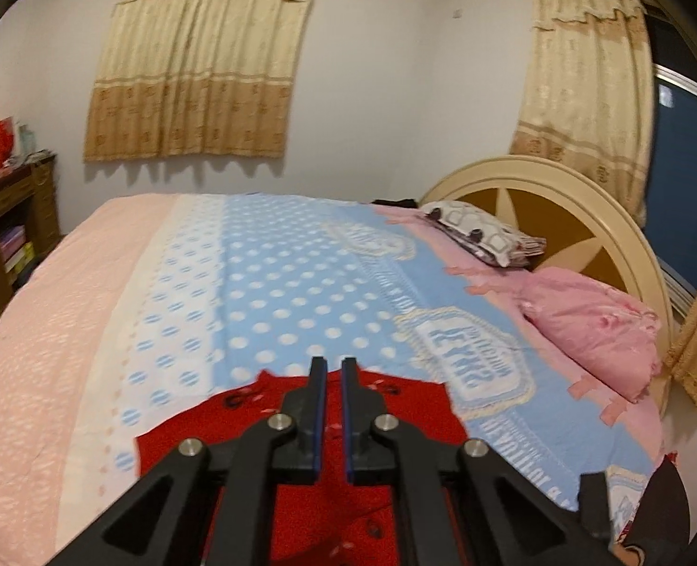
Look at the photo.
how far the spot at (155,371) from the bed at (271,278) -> About 34.1 cm.
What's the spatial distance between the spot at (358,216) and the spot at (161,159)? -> About 143.9 cm.
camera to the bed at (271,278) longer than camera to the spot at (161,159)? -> No.
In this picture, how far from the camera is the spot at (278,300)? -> About 57.3 cm.
